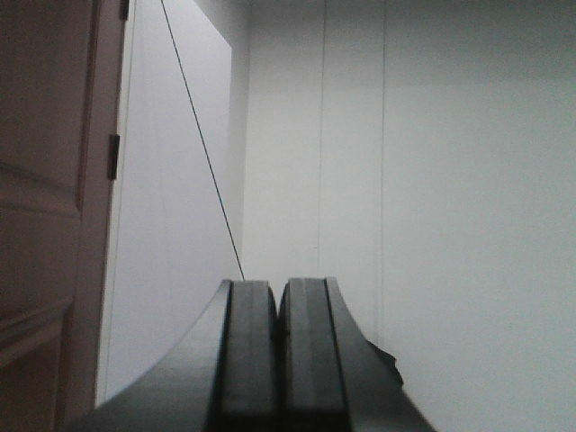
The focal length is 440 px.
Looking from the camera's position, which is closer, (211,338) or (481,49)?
(211,338)

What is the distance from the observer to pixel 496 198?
2.019 metres

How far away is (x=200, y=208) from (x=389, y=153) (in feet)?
3.721

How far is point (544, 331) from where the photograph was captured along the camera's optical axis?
193.6cm

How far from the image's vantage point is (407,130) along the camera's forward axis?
2144 millimetres

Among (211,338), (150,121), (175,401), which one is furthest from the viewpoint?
(150,121)

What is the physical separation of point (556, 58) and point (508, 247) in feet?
2.918

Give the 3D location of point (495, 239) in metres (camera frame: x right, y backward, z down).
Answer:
(0.966, -2.007, 0.189)

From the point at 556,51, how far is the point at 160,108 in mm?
1867

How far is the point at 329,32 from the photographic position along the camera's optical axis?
238.6 centimetres

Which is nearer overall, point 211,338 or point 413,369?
point 211,338

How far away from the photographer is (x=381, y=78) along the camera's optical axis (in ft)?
7.274

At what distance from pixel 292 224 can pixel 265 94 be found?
0.732m

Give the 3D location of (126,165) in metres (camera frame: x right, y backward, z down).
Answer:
(-0.343, -1.011, -0.073)

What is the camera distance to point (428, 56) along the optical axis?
2182 mm

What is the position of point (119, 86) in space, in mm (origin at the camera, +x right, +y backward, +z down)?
(-351, -988, -243)

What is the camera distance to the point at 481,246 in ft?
6.645

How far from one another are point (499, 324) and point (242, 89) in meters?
1.671

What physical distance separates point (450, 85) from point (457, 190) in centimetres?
49.7

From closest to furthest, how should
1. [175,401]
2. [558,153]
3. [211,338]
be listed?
[175,401] < [211,338] < [558,153]

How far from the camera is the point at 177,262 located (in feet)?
4.070

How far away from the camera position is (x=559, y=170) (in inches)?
78.32

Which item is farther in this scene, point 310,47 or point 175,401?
point 310,47
